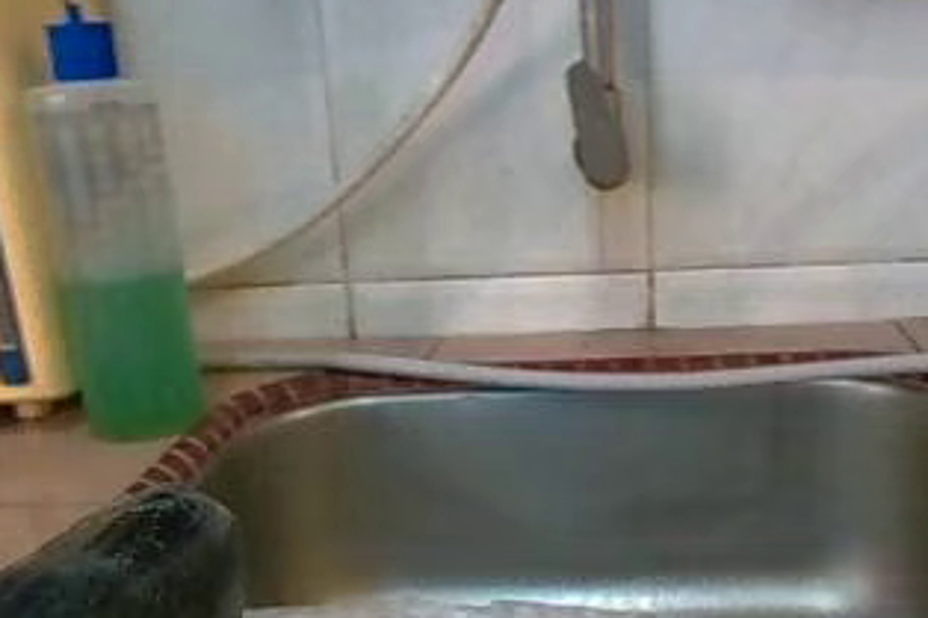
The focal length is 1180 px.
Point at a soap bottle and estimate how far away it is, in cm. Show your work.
Pixel: (96, 119)
Endpoints: (79, 5), (145, 435)
Span in pixels = √((145 - 79)² + (435 - 5)²) = 435 px
Real span ≈ 20.3 cm
Distance from the camera = focal length × real span / span in pixels = 1180 × 20.3 / 435 = 55.1 cm
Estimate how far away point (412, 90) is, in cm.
69.5
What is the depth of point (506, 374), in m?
0.66
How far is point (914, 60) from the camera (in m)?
0.67
